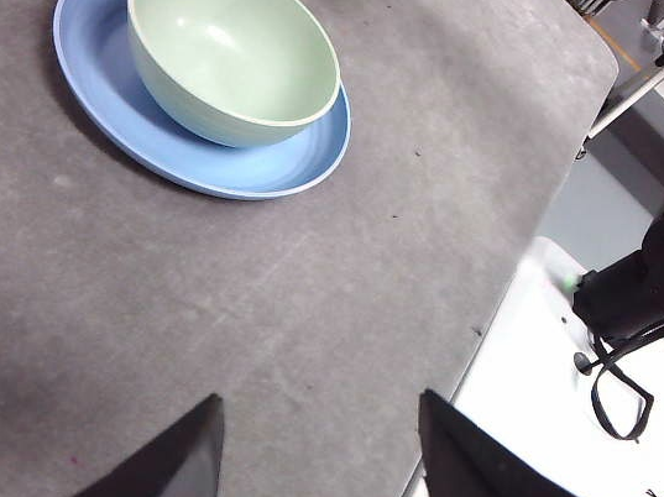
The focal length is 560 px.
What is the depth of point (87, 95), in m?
0.33
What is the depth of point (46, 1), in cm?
36.1
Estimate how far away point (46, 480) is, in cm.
24.3
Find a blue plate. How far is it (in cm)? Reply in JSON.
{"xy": [89, 19], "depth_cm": 35.3}
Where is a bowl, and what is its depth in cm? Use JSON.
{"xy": [233, 56], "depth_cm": 40.9}
